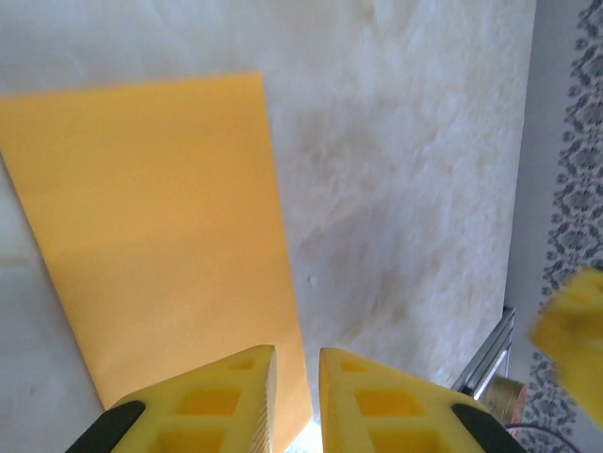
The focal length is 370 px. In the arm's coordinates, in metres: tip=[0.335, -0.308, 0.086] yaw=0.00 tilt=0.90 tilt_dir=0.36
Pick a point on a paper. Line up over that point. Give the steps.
Paper: pixel (145, 183)
Where the gripper would land: (157, 299)
Gap right in the image ≈ -0.002 m
Gap up in the image ≈ 0.043 m
Image right, in the arm's axes = (cos(yaw), sin(yaw)) = (cos(0.00), sin(0.00)) = (1.000, 0.000)
Image up, in the arm's axes = (-sin(yaw), cos(yaw)) = (0.000, 1.000)
Move = gap right · image right + gap up · image up = -0.002 · (1.000, 0.000) + 0.043 · (0.000, 1.000) = (-0.002, 0.043) m
New position = tip + move = (0.335, -0.308) + (-0.002, 0.043) = (0.333, -0.265) m
Length of the move = √((-0.002)² + 0.043²) = 0.043 m
Lined up before the move (within 0.02 m)? 0.043 ≥ 0.02, so no
